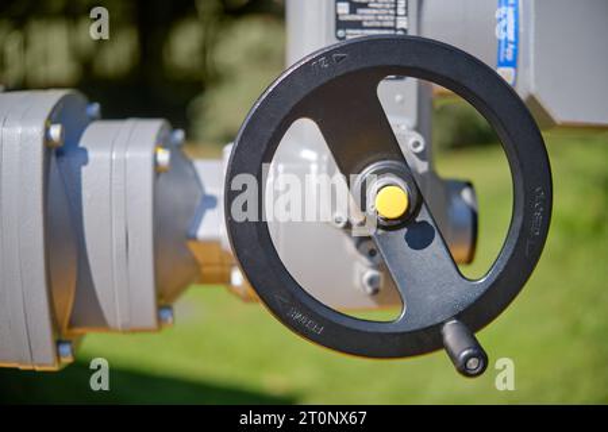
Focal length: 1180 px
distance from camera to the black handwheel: 74.4 centimetres.
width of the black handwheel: 19.8 centimetres.
